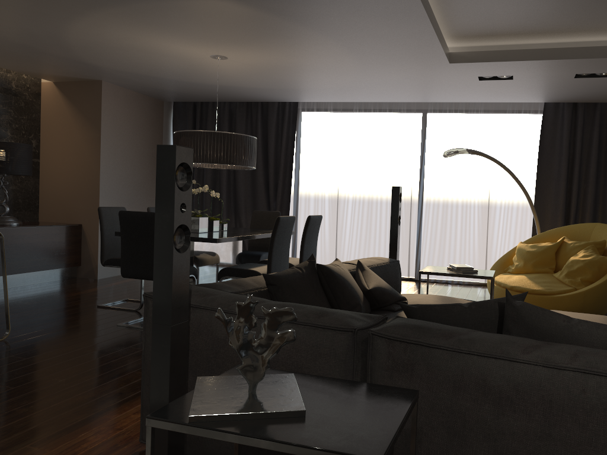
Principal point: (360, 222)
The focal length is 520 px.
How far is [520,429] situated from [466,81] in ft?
15.8

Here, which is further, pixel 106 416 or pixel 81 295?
pixel 81 295

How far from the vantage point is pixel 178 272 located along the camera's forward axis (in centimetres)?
170

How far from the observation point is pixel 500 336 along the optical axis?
1.71m

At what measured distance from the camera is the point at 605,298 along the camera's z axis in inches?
181

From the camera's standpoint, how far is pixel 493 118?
7.32m

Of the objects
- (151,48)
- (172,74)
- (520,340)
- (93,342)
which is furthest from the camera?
(172,74)

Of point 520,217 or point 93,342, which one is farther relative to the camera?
point 520,217

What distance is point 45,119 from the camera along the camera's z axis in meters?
6.78

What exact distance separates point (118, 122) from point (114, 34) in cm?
251

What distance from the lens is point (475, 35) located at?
4.79 m

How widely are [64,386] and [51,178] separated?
4.72 metres

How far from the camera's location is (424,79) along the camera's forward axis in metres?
5.76

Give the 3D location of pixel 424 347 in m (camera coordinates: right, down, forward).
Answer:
(0.21, 0.41, 1.69)

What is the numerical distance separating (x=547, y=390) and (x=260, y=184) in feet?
22.0

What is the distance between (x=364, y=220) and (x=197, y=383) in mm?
6262

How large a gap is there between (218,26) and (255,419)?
3.74 m

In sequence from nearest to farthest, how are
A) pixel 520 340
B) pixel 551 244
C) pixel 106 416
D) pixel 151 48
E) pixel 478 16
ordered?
pixel 520 340
pixel 106 416
pixel 478 16
pixel 151 48
pixel 551 244

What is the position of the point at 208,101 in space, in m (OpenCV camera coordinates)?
(-2.23, -1.77, 7.65)

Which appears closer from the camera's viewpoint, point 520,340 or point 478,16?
point 520,340

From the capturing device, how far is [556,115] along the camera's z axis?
6.85 metres

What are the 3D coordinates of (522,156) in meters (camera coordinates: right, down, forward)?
(2.24, -0.91, 7.22)

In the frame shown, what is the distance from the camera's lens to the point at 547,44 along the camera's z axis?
4923 mm
